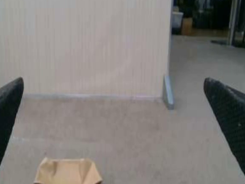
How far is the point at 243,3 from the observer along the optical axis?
10.392ft

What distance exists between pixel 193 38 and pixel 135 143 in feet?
10.063

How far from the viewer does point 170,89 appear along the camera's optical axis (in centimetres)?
119.1

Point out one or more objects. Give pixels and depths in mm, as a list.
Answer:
- tan paper bag (65,180): 560 mm

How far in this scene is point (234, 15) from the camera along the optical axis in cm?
308.1

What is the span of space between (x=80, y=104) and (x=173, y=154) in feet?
1.792

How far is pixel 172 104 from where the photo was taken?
44.29 inches

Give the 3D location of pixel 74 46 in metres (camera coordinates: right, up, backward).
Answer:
(-0.280, 0.198, -1.157)

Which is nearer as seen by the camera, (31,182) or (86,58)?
(31,182)

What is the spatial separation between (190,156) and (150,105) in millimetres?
416

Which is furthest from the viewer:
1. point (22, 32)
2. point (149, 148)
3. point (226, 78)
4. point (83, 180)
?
point (226, 78)

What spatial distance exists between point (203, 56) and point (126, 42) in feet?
4.819

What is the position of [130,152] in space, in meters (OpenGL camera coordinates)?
(0.024, -0.165, -0.769)

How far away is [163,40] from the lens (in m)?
1.187

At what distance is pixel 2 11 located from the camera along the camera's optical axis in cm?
106.8

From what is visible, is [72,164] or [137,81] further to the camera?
[137,81]

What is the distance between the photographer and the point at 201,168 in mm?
719

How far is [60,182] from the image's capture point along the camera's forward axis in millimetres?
553
